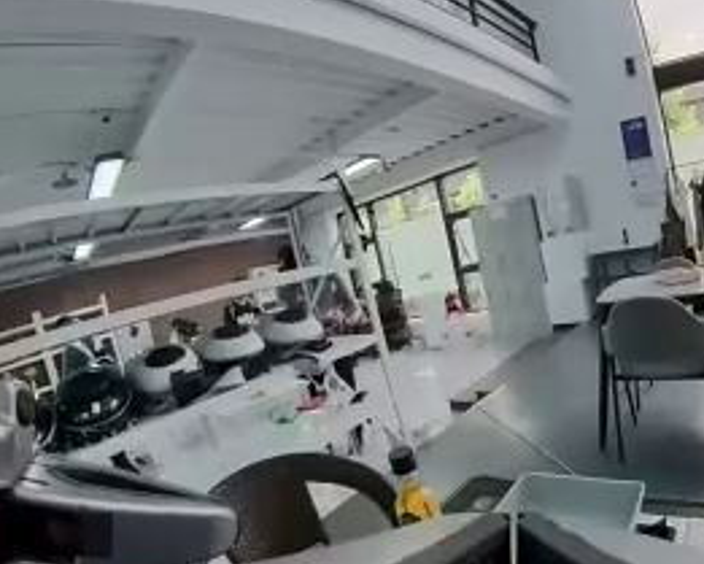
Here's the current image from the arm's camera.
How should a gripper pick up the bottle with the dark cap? Grip it gently around its body and keep it upright so that it doesn't tip or spill.
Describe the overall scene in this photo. This is a tilted view of a bright indoor workspace with white walls, ceiling lights and tall windows. Chairs, a bottle of yellow liquid and a pale bin are in the nearer part of the view. Farther back, a row of rounded white and dark machines or shells sits near a white frame.
Need depth of pixel (581, 206) from the camera. Round it. Use a full sentence. The range from the camera to pixel (581, 206) is 4.1 m.
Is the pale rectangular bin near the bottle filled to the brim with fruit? No, it isn't.
